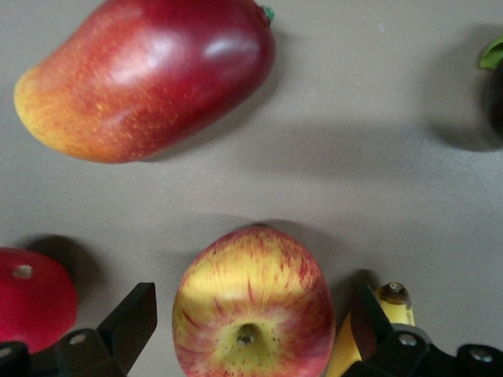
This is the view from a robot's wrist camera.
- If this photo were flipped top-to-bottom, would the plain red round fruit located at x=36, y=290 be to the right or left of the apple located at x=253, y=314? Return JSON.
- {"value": "left"}
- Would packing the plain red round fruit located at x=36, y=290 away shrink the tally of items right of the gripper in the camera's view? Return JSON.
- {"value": "no"}
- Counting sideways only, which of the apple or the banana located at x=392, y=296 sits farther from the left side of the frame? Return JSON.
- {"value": "the banana"}
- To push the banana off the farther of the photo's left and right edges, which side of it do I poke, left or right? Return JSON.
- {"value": "right"}
